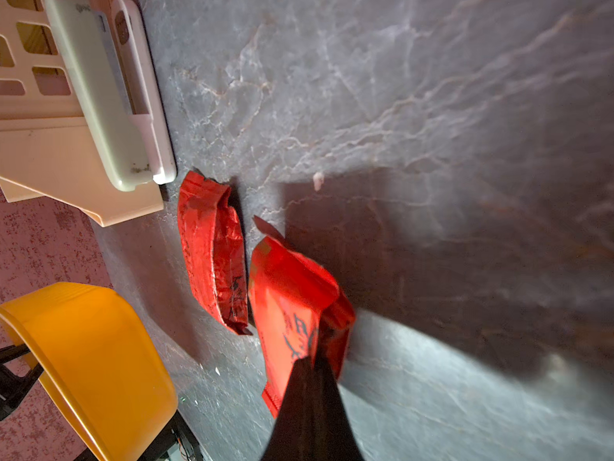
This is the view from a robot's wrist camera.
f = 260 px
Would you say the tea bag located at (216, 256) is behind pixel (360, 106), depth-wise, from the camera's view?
Yes

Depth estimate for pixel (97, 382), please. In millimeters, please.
About 203 mm

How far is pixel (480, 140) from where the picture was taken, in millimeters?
About 65 mm

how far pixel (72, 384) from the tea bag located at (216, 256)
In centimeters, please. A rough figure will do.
About 16 cm

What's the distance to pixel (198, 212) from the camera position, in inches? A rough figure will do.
About 6 in

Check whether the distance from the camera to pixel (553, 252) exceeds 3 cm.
Yes

